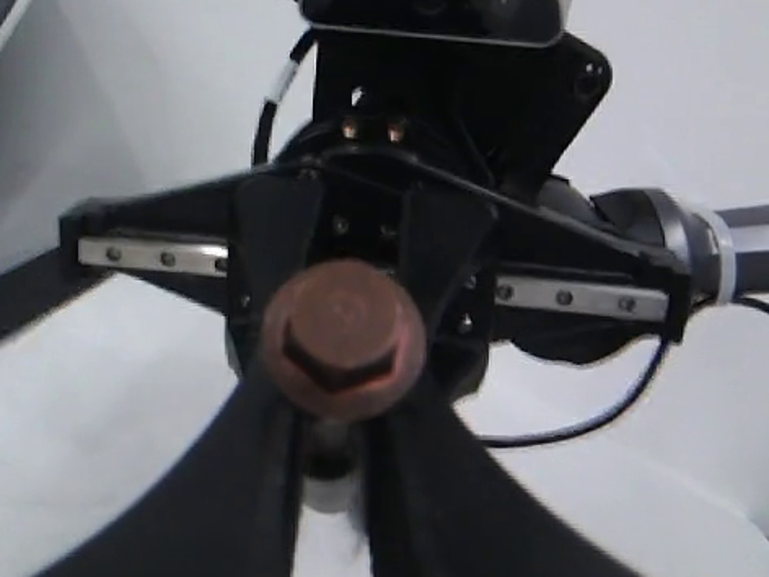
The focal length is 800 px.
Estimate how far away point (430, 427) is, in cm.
9.1
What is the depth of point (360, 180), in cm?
20.3
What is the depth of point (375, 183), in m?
0.203
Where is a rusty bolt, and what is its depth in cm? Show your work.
Pixel: (339, 338)
Edges: (285, 282), (402, 399)
Size in pixels = √((402 − 285)² + (399 − 282)²) = 165 px
Real size ≈ 1.9 cm
Depth = focal length × real size / size in pixels = 800 × 1.9 / 165 = 9.2 cm
